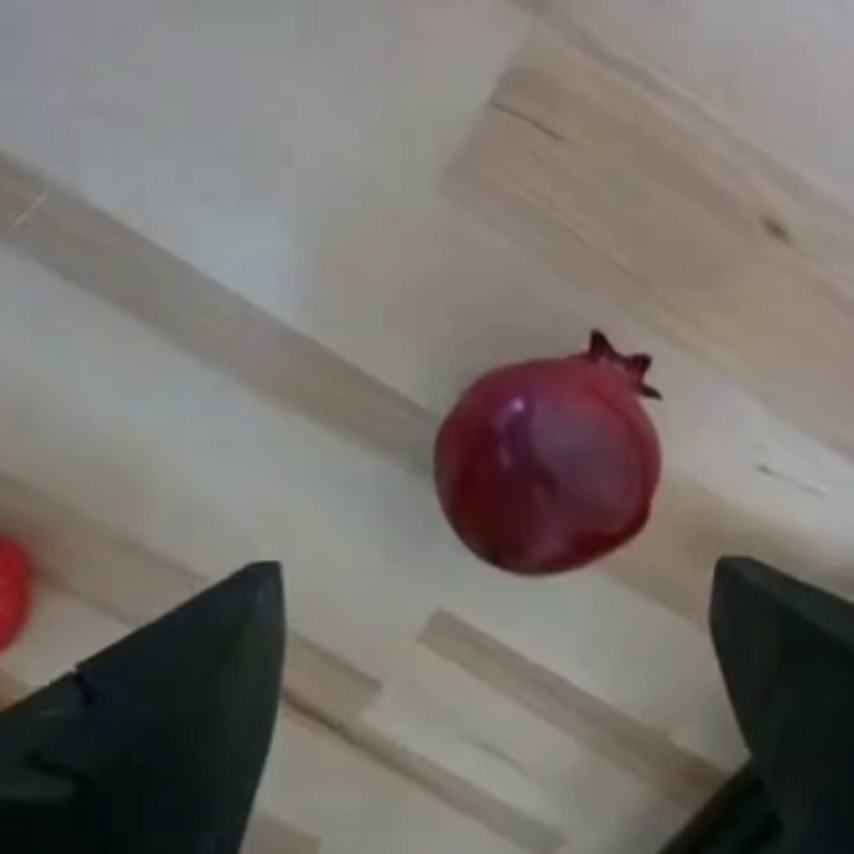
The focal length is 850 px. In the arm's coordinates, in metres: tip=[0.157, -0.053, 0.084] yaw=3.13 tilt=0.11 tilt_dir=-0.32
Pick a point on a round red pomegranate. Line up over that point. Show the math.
Round red pomegranate: pixel (543, 452)
Spot straight below the gripper: (525, 473)
Error right in the picture ≈ 0.004 m
Error up in the picture ≈ 0.004 m
Picture right, in the arm's axes = (cos(yaw), sin(yaw)) = (cos(3.13), sin(3.13)) = (-1.000, 0.012)
Picture up, in the arm's axes = (-sin(yaw), cos(yaw)) = (-0.012, -1.000)
Move = error right * picture right + error up * picture up = 0.004 * (-1.000, 0.012) + 0.004 * (-0.012, -1.000) = (-0.004, -0.004) m
Target = tip + move = (0.157, -0.053) + (-0.004, -0.004) = (0.153, -0.057) m
Length of the move = sqrt((-0.004)^2 + (-0.004)^2) = 0.006 m
Lined up before the move (within 0.02 m)? 0.006 < 0.02, so yes
